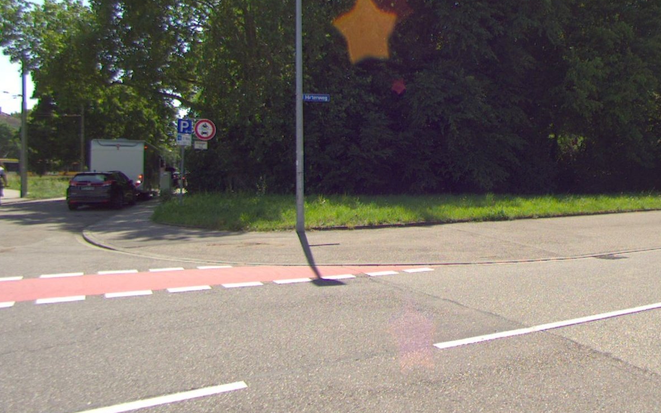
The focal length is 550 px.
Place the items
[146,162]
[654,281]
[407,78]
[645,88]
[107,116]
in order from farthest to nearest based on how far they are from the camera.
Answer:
[107,116], [146,162], [407,78], [645,88], [654,281]

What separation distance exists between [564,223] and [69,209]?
16.4 m

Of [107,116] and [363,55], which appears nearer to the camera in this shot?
[363,55]

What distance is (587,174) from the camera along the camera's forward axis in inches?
1156

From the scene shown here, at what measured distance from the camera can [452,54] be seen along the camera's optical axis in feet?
92.1

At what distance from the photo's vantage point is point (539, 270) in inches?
312

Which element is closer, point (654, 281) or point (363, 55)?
point (654, 281)

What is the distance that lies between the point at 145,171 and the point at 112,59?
22.9ft

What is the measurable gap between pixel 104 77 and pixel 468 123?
63.1 feet

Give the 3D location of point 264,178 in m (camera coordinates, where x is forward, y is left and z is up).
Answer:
(26.50, 3.01, 1.29)

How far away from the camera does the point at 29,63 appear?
97.1 feet

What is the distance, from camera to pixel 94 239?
39.9 feet

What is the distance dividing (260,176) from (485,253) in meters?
18.2

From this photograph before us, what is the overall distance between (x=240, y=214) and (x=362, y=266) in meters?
6.39

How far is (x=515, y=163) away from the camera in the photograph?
26225mm

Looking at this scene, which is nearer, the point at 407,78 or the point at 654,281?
the point at 654,281

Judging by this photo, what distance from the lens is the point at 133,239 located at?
11.8 meters

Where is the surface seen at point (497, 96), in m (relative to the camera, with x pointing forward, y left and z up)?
(30.17, -9.52, 6.03)

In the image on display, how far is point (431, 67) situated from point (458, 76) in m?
2.09

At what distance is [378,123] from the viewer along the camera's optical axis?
24138 mm

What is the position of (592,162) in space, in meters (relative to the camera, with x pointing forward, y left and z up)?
(30.83, -15.58, 2.50)

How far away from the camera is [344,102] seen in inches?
980

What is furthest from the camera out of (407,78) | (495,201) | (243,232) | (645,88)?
(407,78)
